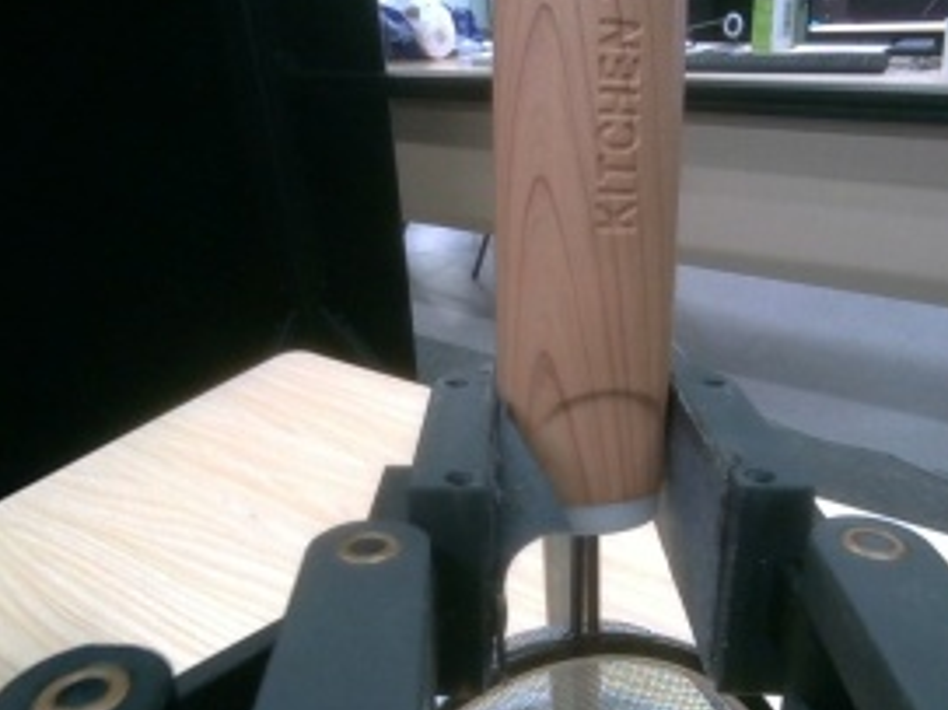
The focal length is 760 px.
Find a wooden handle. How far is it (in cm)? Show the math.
Pixel: (585, 218)
Endpoints: (498, 244), (673, 244)
Span in pixels = 673 - 498 = 175 px
Real span ~ 2.1 cm
Distance from the camera = focal length * real span / span in pixels = 760 * 2.1 / 175 = 9.1 cm
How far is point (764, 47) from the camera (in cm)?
174.3
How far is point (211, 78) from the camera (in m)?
1.313
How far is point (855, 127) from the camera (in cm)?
137.5
